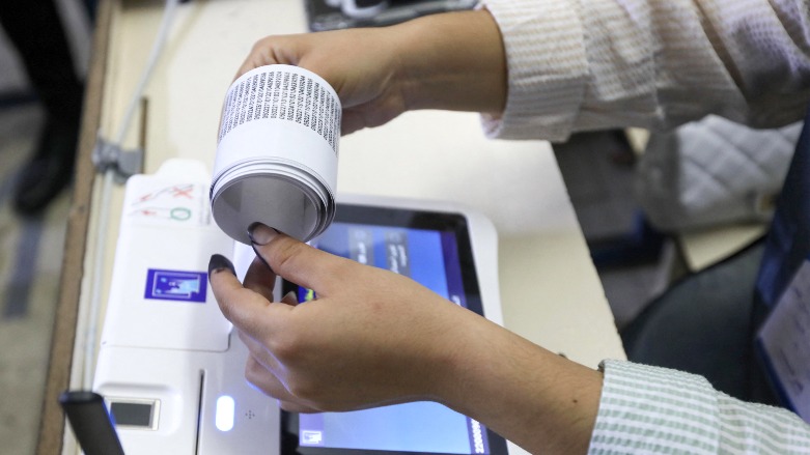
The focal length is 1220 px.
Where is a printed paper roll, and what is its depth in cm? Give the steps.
Pixel: (277, 153)
Endpoints: (248, 243), (289, 66)
Size in the image = √((289 - 248)² + (243 - 66)²) = 182 px
Real size ≈ 10.5 cm
Distance = focal length × real size / size in the image = 1220 × 10.5 / 182 = 70.4 cm
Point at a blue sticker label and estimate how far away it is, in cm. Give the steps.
Pixel: (176, 285)
Endpoints: (146, 284), (206, 287)
Size in the image = √((206 - 146)² + (287 - 284)²) = 60 px
Real size ≈ 4.0 cm
Distance = focal length × real size / size in the image = 1220 × 4.0 / 60 = 81.3 cm
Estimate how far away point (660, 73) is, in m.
0.901
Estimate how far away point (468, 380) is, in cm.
70.7
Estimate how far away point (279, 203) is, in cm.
70.4
